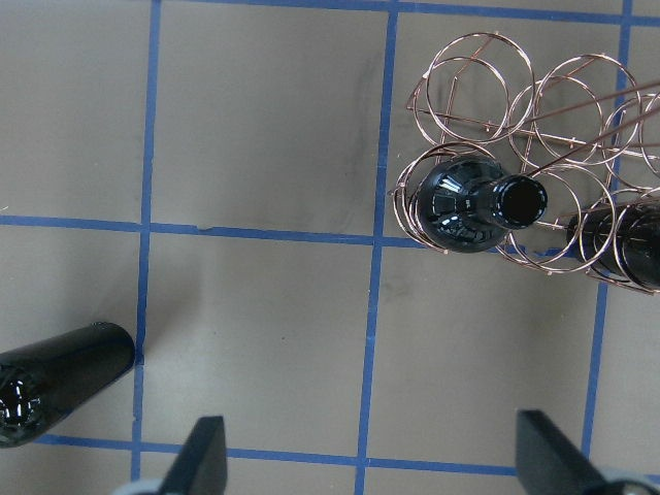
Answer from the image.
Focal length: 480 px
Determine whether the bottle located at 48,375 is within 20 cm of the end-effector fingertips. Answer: no
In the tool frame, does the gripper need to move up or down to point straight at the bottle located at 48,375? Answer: down
